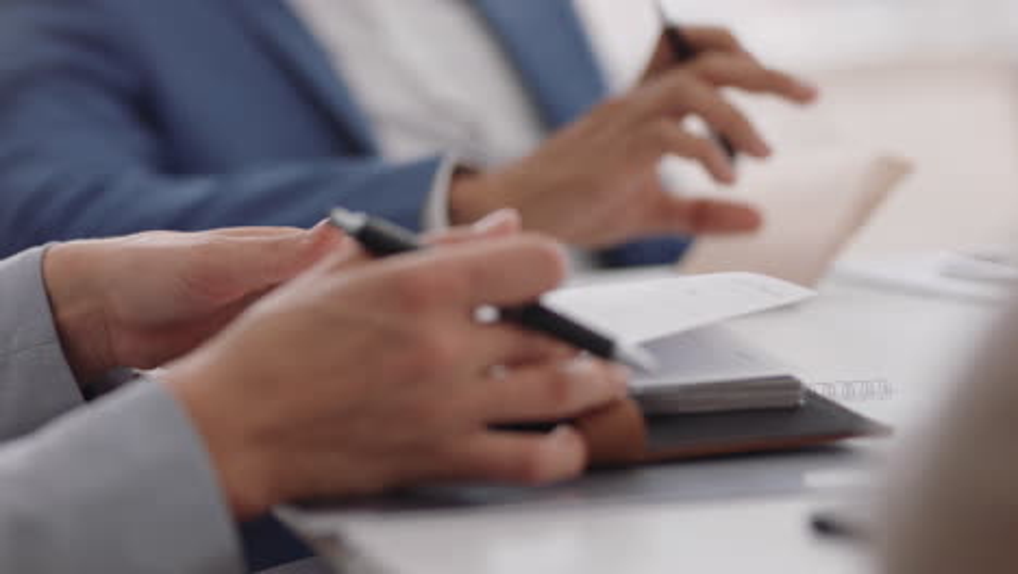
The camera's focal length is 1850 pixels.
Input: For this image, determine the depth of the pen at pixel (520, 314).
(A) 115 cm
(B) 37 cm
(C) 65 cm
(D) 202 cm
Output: C
